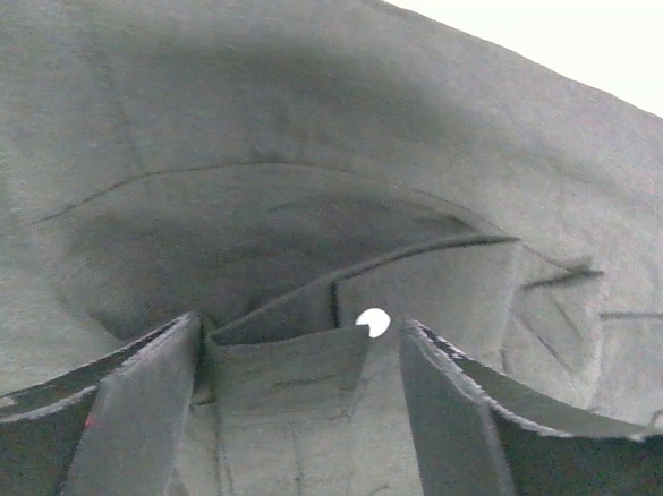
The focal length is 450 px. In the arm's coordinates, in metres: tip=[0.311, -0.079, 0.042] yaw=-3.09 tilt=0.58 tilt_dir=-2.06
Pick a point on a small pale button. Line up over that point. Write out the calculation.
Small pale button: pixel (373, 323)
Spot straight below the gripper: (290, 311)
Gap right in the image ≈ 0.031 m
Gap up in the image ≈ -0.008 m
Image right, in the arm's axes = (cos(yaw), sin(yaw)) = (cos(-3.09), sin(-3.09)) = (-0.999, -0.052)
Image up, in the arm's axes = (-sin(yaw), cos(yaw)) = (0.052, -0.999)
Move = gap right × image right + gap up × image up = 0.031 × (-0.999, -0.052) + (-0.008) × (0.052, -0.999) = (-0.031, 0.006) m
Goal = tip + move = (0.311, -0.079) + (-0.031, 0.006) = (0.280, -0.073) m
Length of the move = √((-0.031)² + 0.006²) = 0.032 m
Lined up before the move (within 0.02 m)? 0.032 ≥ 0.02, so no
